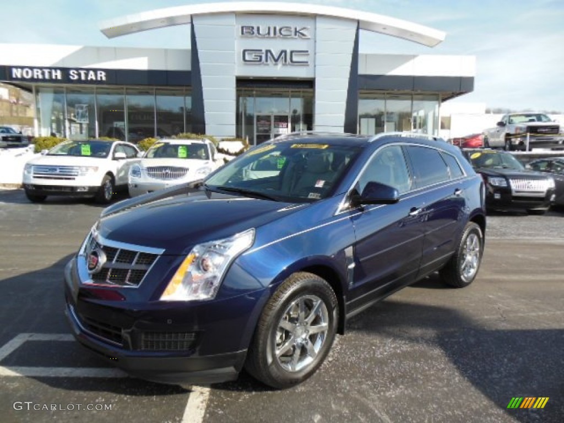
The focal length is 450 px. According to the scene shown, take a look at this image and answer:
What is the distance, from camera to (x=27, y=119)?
214ft

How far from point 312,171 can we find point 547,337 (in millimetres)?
2469

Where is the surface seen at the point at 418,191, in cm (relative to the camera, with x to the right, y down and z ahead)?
(129, -19, 431)

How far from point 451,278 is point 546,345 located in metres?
1.45

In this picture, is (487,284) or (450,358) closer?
(450,358)

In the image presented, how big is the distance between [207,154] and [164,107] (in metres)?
15.8

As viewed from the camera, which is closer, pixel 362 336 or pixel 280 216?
pixel 280 216

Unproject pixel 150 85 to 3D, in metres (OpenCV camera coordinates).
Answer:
(-6.90, -6.62, 23.80)

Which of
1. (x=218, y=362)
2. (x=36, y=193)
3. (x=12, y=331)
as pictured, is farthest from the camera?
(x=36, y=193)

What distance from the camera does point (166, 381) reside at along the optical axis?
262cm

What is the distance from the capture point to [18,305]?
4.37 meters

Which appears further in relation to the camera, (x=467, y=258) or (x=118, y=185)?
(x=118, y=185)

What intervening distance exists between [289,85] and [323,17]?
12.0 ft

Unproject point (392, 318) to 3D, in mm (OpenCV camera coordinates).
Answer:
(1040, 1004, 4262)

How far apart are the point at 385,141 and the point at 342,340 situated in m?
1.79

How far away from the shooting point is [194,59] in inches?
881

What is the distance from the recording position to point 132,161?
12.9m

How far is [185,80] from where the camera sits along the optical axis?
2336cm

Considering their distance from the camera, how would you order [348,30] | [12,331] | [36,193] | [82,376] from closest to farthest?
[82,376], [12,331], [36,193], [348,30]

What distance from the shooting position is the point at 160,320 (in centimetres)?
254

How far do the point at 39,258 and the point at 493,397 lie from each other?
570 centimetres

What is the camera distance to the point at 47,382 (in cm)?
301

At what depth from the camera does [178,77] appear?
23.4 meters
